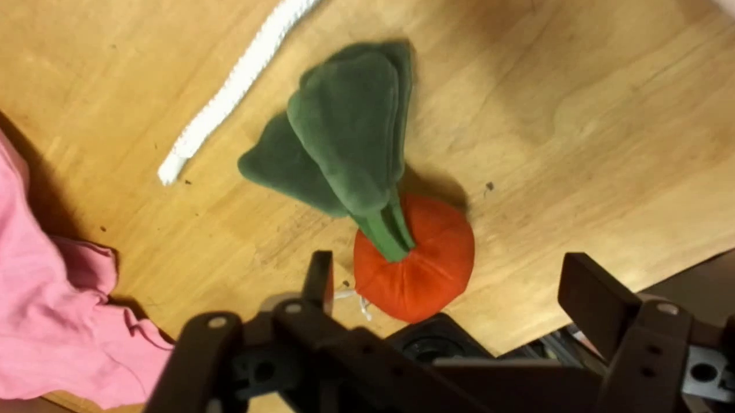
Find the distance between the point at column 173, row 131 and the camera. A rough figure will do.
28 cm

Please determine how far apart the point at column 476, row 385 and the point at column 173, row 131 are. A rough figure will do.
26 cm

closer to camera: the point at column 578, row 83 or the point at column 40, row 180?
The point at column 578, row 83

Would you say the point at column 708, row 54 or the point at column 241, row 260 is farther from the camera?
The point at column 241, row 260

